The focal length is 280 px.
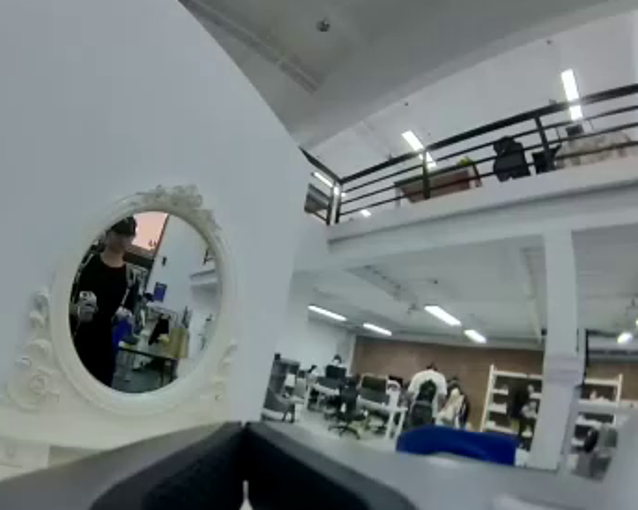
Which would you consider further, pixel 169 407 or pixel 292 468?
pixel 169 407

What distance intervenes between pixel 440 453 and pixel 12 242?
89.9cm

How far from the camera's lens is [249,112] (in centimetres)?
110.4

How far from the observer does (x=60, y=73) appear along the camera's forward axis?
0.558 metres

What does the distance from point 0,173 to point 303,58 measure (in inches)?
200.62

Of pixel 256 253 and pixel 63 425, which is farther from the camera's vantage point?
pixel 256 253

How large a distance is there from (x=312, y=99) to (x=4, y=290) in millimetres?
5421

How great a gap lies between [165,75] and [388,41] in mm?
4290

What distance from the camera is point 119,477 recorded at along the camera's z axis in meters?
0.047

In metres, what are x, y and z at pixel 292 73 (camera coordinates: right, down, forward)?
(-0.317, -3.187, 4.561)

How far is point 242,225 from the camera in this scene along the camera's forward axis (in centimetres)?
98.5

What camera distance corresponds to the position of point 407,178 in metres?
3.540

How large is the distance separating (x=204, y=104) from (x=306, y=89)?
4.618m

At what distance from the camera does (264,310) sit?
3.299ft

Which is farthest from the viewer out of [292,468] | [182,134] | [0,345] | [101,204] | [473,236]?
[473,236]

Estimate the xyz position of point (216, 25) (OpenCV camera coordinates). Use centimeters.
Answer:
(-133.0, -362.5, 354.2)

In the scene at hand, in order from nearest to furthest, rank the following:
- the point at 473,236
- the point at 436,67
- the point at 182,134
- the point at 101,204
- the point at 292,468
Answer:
1. the point at 292,468
2. the point at 101,204
3. the point at 182,134
4. the point at 473,236
5. the point at 436,67

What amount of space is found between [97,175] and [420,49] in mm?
4478

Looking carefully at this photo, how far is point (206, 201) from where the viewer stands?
0.826 meters

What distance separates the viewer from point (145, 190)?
2.293 feet

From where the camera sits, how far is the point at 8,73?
1.425ft

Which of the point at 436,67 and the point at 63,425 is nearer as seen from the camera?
the point at 63,425

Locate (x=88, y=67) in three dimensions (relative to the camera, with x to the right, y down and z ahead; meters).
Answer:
(-0.692, -0.651, 0.628)
